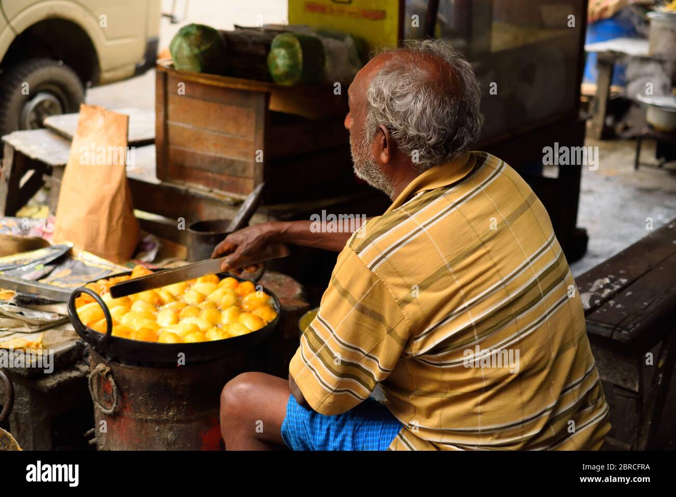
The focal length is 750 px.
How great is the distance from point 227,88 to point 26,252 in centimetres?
144

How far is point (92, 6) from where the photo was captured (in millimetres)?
7117

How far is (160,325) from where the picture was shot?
3.19m

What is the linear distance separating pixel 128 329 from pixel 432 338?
4.92ft

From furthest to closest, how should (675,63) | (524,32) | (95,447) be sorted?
(675,63) > (524,32) > (95,447)

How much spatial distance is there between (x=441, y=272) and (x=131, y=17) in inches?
258

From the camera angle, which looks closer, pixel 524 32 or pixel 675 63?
pixel 524 32

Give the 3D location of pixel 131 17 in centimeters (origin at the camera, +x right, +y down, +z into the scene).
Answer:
(-210, -235, 762)

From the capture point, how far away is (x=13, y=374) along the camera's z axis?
10.8ft

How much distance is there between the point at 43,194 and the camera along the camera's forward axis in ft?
22.6

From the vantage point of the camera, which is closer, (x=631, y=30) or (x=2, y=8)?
(x=2, y=8)

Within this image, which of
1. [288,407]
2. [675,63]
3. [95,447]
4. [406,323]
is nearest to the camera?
[406,323]

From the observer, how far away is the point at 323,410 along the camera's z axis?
84.0 inches

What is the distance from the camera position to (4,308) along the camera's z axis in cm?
352

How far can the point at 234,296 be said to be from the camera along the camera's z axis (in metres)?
3.43

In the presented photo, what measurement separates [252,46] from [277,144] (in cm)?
65

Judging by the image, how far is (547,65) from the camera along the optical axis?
6016 millimetres

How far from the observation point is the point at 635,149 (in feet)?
32.1

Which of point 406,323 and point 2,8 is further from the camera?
point 2,8

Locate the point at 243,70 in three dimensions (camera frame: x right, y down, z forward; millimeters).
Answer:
(-573, -1074, 4516)

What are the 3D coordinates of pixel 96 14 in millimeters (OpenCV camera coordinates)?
(-2323, -2253, 7199)

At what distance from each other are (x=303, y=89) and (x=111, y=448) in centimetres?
220
